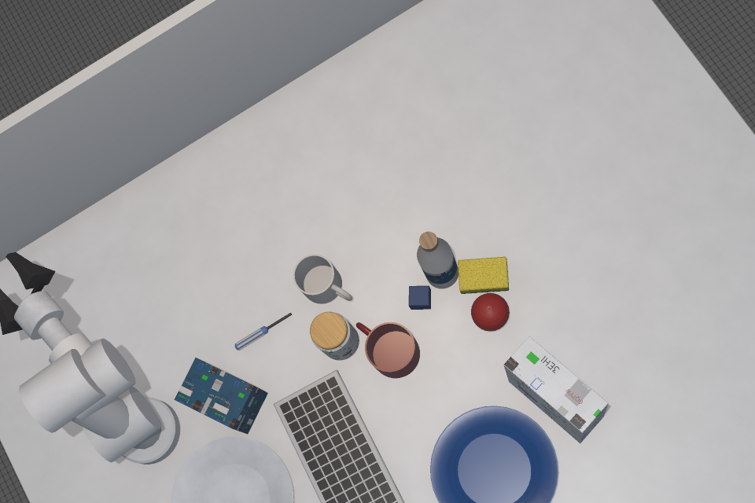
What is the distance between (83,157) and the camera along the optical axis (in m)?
2.045

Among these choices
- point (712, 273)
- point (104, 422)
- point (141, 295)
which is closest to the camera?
point (104, 422)

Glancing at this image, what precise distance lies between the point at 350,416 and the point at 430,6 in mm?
803

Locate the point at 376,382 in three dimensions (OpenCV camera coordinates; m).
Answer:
(-0.002, 0.234, 2.046)

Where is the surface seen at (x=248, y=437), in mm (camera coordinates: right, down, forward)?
(-232, 334, 2057)

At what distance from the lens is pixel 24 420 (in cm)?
213.0

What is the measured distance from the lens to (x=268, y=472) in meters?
2.026

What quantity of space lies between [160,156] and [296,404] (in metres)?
0.551

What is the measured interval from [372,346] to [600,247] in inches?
17.45

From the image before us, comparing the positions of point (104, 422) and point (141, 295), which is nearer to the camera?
point (104, 422)

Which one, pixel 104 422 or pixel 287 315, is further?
pixel 287 315

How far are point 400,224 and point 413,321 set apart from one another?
0.183 metres

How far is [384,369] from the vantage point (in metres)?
2.045

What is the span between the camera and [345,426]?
6.620 ft

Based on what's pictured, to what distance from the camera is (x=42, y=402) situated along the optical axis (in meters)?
1.735

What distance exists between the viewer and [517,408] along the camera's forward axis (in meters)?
1.997

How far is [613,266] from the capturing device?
6.666 ft
